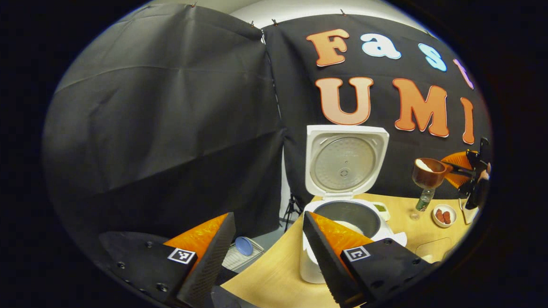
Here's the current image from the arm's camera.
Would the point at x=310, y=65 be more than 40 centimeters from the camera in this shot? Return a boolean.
True

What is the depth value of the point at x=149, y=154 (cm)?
Its depth is about 34.1 centimeters.

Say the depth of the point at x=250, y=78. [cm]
The point at x=250, y=78 sits about 73.6 centimeters away.

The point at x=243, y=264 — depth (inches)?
I'd estimate 35.7 inches.

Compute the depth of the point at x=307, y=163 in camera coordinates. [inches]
Somewhere near 16.3 inches.

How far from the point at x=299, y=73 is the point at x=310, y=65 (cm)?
Close to 11.4 centimeters.

